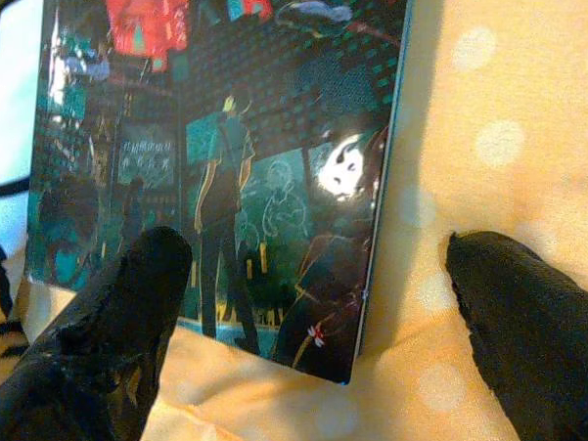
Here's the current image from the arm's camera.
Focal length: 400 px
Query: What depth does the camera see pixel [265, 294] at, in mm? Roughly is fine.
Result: 114 mm.
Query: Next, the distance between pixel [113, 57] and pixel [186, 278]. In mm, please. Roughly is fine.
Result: Roughly 94 mm.
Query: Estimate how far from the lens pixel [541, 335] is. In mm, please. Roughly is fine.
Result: The depth is 67 mm.
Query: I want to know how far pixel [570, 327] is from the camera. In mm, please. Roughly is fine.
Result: The depth is 64 mm.
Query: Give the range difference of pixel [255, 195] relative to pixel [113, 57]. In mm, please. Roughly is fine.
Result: Something like -31 mm.
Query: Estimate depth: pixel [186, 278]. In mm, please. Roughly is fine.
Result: Pixel [186, 278] sits about 101 mm away.
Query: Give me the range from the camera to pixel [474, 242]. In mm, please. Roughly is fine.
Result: I'd estimate 88 mm.
